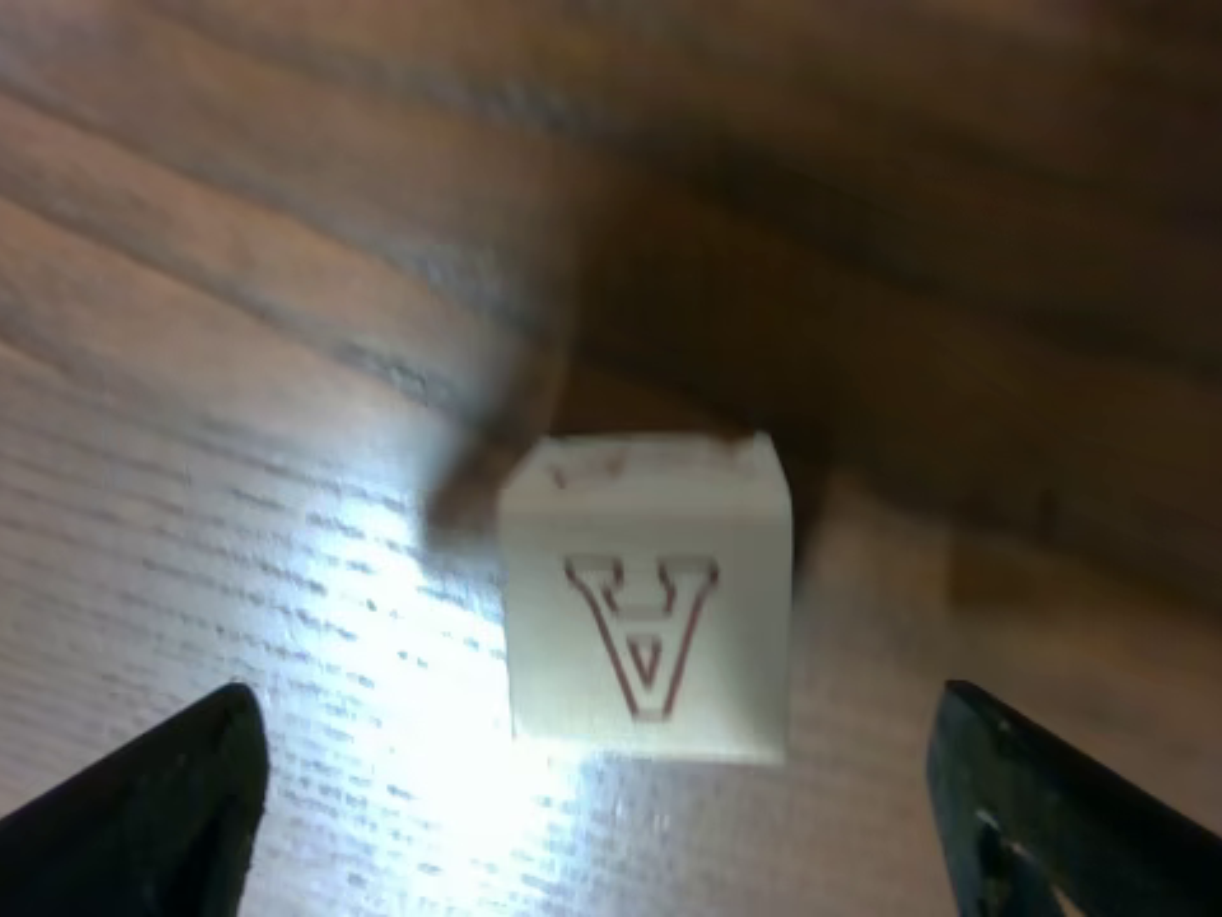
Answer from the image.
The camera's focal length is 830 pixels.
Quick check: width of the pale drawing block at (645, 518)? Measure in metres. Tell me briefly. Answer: Side to side, the width of the pale drawing block at (645, 518) is about 0.030m.
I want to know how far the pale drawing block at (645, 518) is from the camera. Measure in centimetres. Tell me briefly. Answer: The estimated depth of the pale drawing block at (645, 518) from the camera is 8.4cm.
